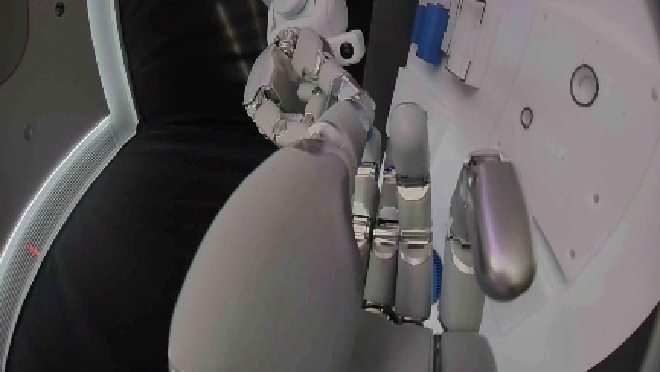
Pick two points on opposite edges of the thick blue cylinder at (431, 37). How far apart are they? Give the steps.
Actual size ≈ 6.0 cm
Edge pixels: (427, 61), (438, 4)
Size in pixels = √((438 − 427)² + (61 − 4)²) = 58 px
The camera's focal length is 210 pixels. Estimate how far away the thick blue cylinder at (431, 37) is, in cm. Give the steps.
Distance from the camera = focal length × actual size / size in pixels = 210 × 6.0 / 58 = 21.7 cm
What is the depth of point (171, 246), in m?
0.75
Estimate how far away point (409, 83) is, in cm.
29.3
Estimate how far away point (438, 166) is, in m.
0.24
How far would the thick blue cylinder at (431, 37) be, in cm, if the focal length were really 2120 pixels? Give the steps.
Distance from the camera = focal length × actual size / size in pixels = 2120 × 6.0 / 58 = 219.3 cm
